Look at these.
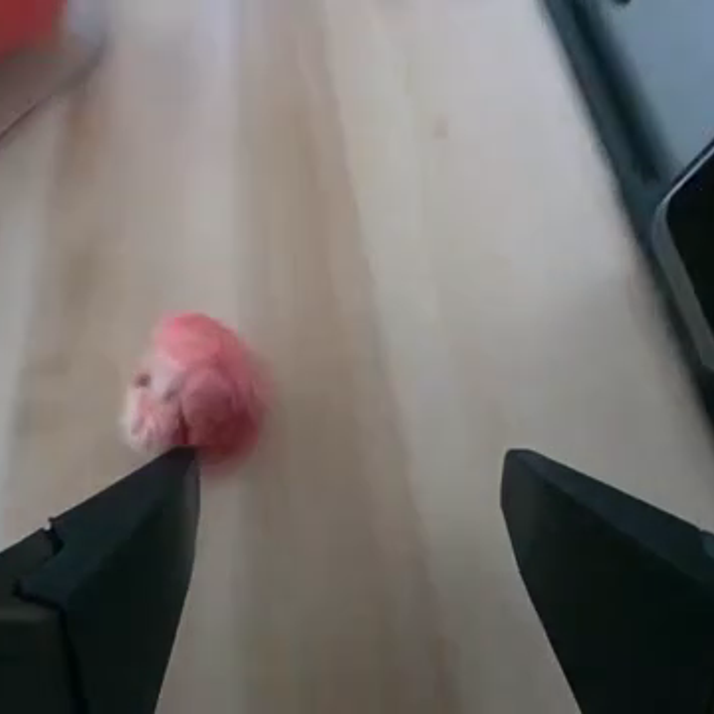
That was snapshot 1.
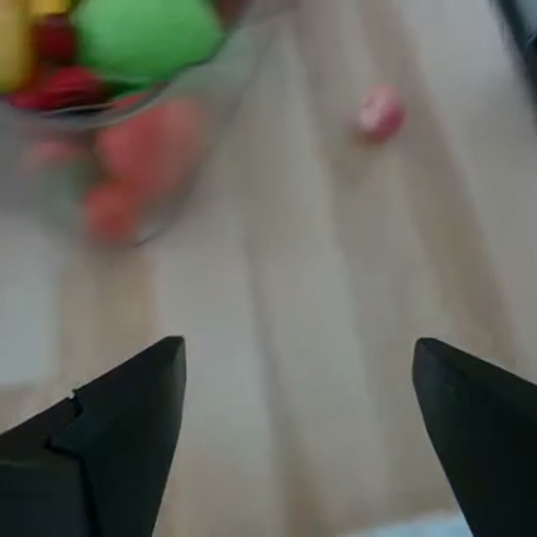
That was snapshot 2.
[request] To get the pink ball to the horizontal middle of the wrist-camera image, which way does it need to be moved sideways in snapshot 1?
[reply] Right
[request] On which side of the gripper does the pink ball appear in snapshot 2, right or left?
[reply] Right
